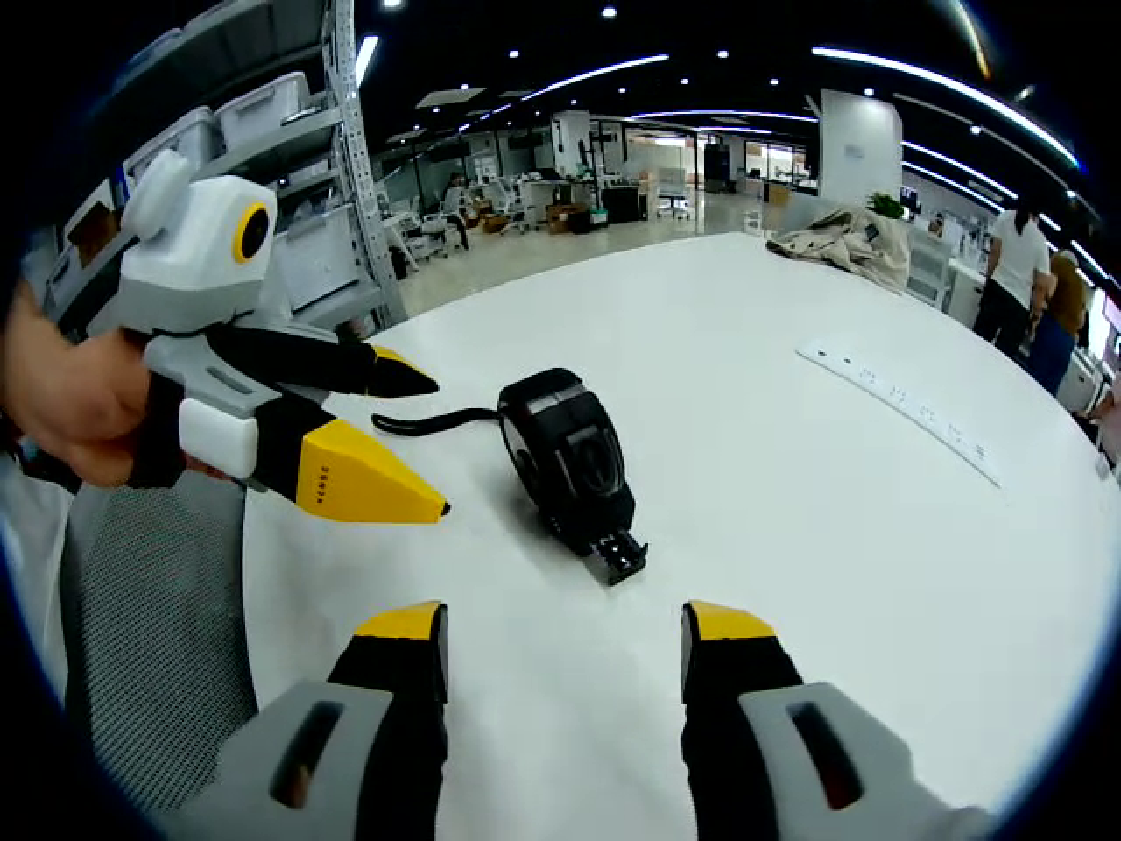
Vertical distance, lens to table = 19.1 cm.
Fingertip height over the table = 6.2 cm.
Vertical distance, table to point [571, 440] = 7.3 cm.
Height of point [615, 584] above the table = 0.0 cm.
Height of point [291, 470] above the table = 13.2 cm.
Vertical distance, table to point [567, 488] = 5.3 cm.
